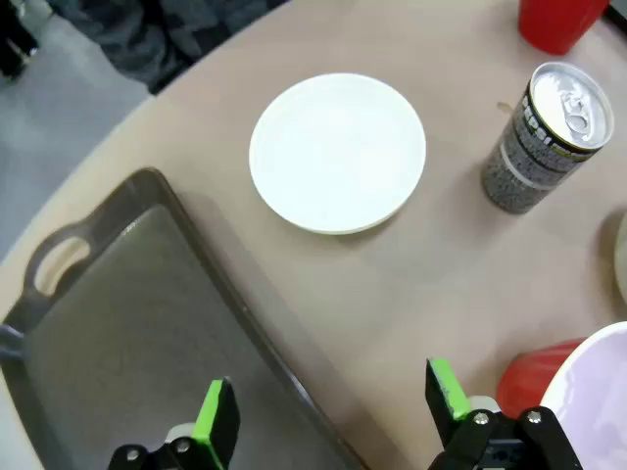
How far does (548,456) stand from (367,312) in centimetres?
17.8

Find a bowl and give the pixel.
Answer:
(337, 152)

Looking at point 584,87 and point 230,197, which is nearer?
point 584,87

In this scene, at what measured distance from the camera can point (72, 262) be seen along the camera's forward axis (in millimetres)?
264

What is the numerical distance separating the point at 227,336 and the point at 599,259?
0.317 metres

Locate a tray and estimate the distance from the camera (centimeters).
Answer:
(127, 324), 24.9 centimeters

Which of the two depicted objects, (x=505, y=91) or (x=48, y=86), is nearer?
(x=505, y=91)

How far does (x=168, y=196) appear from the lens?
0.252 metres

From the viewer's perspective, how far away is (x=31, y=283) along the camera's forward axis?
264mm

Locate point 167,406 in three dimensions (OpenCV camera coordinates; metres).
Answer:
(-0.105, 0.124, 0.235)

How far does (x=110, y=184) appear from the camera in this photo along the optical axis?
275mm

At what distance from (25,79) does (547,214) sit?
2394mm

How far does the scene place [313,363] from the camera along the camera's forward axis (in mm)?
236

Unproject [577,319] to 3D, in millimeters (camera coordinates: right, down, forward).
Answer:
(225, 64, 229)

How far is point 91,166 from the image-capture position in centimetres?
27.6

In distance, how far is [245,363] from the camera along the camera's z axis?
238 mm

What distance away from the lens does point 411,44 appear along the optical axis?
0.284m

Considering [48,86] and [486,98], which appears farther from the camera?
[48,86]

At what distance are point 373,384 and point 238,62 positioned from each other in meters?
0.287
